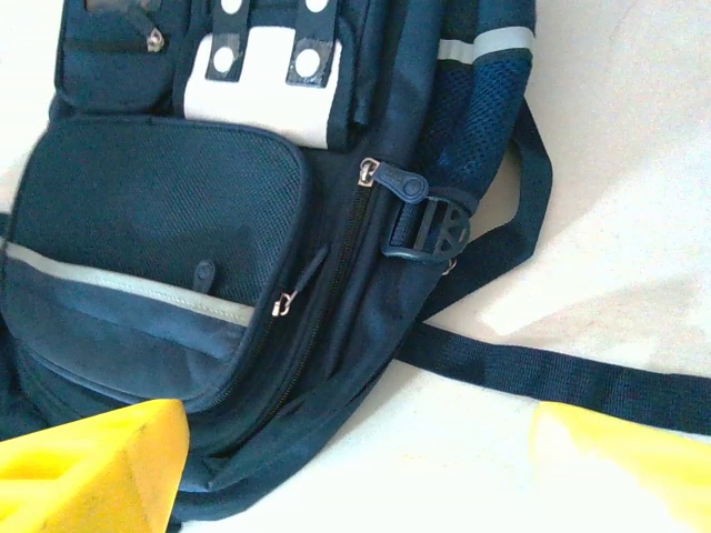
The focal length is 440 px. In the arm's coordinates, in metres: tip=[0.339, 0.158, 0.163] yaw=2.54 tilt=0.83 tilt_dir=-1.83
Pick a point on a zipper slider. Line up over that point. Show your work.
Zipper slider: pixel (282, 305)
Going straight down, the gripper lands at: (454, 411)
Error right in the image ≈ -0.070 m
Error up in the image ≈ 0.049 m
Image right, in the arm's axes = (cos(yaw), sin(yaw)) = (cos(2.54), sin(2.54)) = (-0.824, 0.566)
Image up, in the arm's axes = (-sin(yaw), cos(yaw)) = (-0.566, -0.824)
Move = error right * image right + error up * image up = -0.070 * (-0.824, 0.566) + 0.049 * (-0.566, -0.824) = (0.030, -0.080) m
Target = tip + move = (0.339, 0.158) + (0.030, -0.080) = (0.369, 0.078) m
Length of the move = sqrt(0.030^2 + (-0.080)^2) = 0.085 m
Lined up before moving (within 0.02 m)? 0.085 >= 0.02, so no
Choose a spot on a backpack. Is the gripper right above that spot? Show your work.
Backpack: pixel (258, 177)
Going straight down, the gripper lands at: (454, 411)
Error right in the image ≈ -0.082 m
Error up in the image ≈ 0.114 m
Image right, in the arm's axes = (cos(yaw), sin(yaw)) = (cos(2.54), sin(2.54)) = (-0.824, 0.566)
Image up, in the arm's axes = (-sin(yaw), cos(yaw)) = (-0.566, -0.824)
Move = error right * image right + error up * image up = -0.082 * (-0.824, 0.566) + 0.114 * (-0.566, -0.824) = (0.003, -0.140) m
Target = tip + move = (0.339, 0.158) + (0.003, -0.140) = (0.342, 0.018) m
Length of the move = sqrt(0.003^2 + (-0.140)^2) = 0.140 m
Lined up (within 0.02 m)? 0.140 >= 0.02, so no
